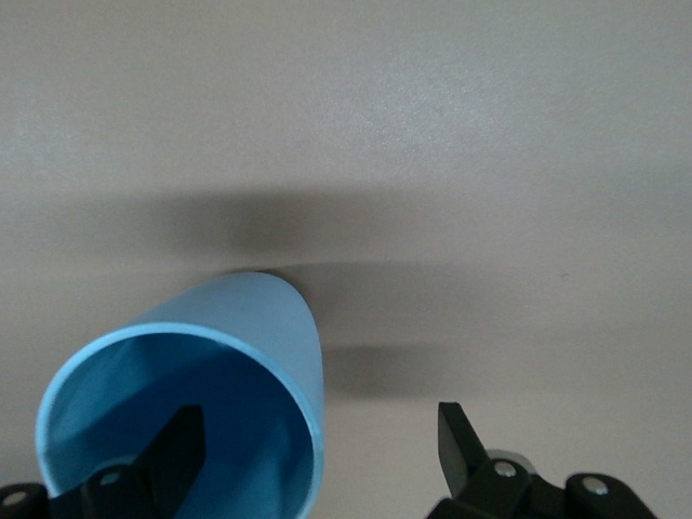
Question: camera image wise should i go up or down to be aiming at the cup
Answer: Up.

Question: What's the horizontal offset of the cup from the tool tip in this view?
Answer: Left 7.3 cm.

